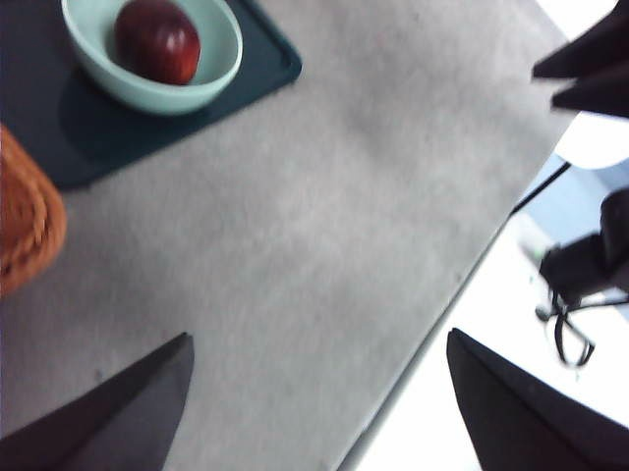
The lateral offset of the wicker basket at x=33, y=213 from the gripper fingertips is 5.8 in to the left.
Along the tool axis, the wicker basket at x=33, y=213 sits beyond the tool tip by 4.5 in.
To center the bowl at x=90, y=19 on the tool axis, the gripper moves 6.9 in to the left and 4.2 in up.
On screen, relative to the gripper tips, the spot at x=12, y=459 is lower.
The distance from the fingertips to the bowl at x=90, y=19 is 13.4 in.
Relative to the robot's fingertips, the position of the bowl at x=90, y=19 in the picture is higher.
